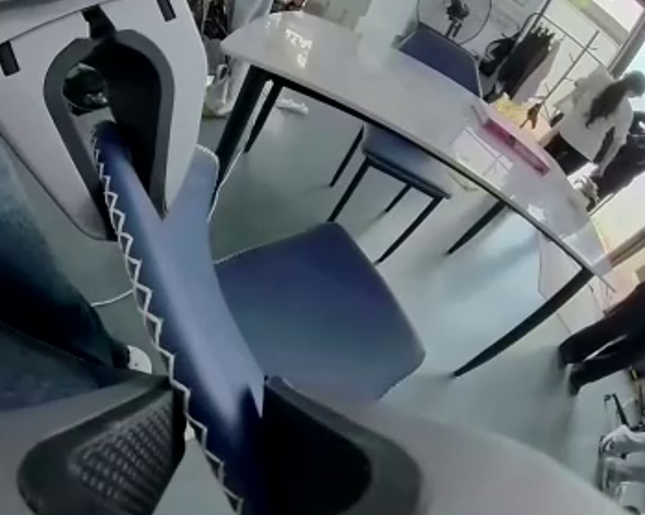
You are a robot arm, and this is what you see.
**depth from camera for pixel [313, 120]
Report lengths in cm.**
The depth is 175.9 centimeters.

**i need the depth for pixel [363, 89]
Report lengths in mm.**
Estimated at 495 millimeters.

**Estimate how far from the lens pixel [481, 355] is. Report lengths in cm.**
Somewhere near 108.5 centimeters.

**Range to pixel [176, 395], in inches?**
I'd estimate 3.4 inches.

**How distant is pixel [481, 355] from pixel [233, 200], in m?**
The distance is about 1.205 meters.

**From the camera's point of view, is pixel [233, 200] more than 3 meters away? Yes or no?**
no

